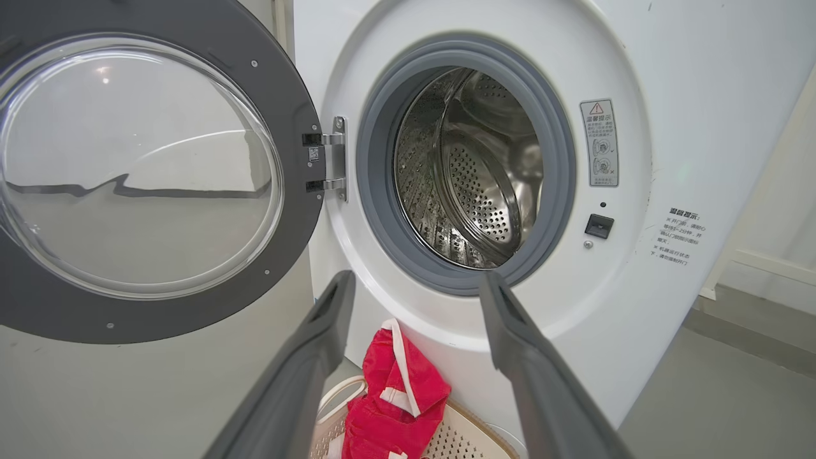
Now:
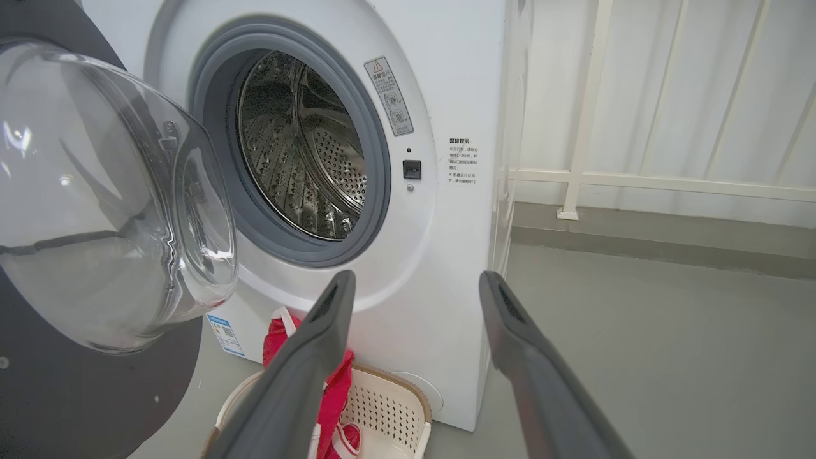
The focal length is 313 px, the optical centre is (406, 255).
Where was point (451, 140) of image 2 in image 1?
[673, 210]
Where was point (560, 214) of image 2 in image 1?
hidden
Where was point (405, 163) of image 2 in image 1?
[593, 217]
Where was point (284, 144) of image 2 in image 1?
[421, 153]
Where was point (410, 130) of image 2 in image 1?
[614, 184]
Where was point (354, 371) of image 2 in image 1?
[448, 408]
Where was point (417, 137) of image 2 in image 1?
[620, 193]
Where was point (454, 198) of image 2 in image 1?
[648, 273]
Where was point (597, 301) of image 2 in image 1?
[723, 405]
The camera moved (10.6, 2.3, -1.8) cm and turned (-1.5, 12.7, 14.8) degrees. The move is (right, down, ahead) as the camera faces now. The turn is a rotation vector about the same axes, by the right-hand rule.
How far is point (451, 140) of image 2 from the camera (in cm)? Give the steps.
Match in image 1: (673, 210)
Lens distortion: too large to triangulate
Estimated depth ≈ 33.0 cm
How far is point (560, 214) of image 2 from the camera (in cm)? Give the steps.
Match in image 1: hidden, so can't triangulate
Estimated depth ≈ 121.2 cm
